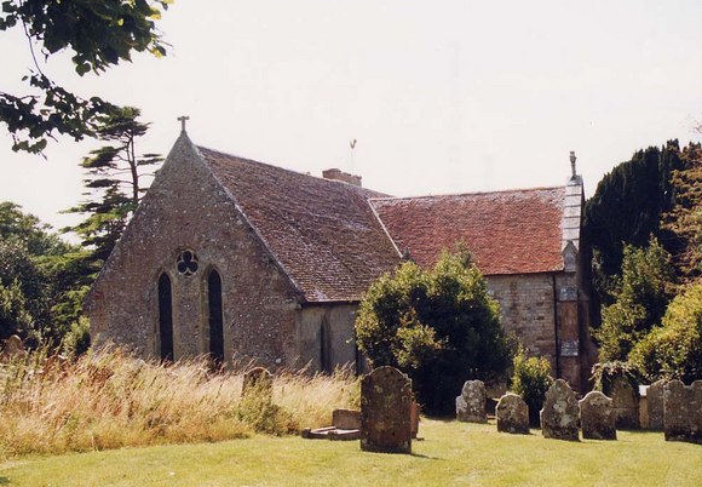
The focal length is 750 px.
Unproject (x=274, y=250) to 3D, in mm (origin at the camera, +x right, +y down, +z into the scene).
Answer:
(-2219, 193, 21580)

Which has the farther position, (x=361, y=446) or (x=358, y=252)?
(x=358, y=252)

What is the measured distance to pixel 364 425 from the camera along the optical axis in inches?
489

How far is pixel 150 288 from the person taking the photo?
22959 mm

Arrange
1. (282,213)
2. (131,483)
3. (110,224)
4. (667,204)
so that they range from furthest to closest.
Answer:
(110,224) > (667,204) > (282,213) > (131,483)

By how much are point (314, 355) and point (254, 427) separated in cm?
775

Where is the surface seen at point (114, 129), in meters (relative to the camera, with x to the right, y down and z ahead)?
(-12.30, -5.94, 38.98)

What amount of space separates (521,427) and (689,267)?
14.8 metres

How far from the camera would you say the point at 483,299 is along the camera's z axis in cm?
2086

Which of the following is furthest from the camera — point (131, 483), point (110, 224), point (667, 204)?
point (110, 224)

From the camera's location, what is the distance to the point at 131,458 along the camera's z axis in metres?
10.7

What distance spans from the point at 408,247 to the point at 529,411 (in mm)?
12403

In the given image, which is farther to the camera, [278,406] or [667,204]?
[667,204]

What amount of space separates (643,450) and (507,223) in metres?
16.2

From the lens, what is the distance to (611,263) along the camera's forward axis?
29.8 metres

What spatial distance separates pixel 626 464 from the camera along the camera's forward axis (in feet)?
39.6

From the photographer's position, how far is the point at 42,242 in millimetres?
62966

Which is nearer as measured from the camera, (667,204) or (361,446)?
(361,446)

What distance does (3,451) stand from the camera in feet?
35.2

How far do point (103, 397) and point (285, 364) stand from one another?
328 inches

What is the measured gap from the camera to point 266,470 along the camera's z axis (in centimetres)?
1009

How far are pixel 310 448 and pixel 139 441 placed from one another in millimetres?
2814

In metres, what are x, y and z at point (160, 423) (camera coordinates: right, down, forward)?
(-3.30, 3.11, 12.91)
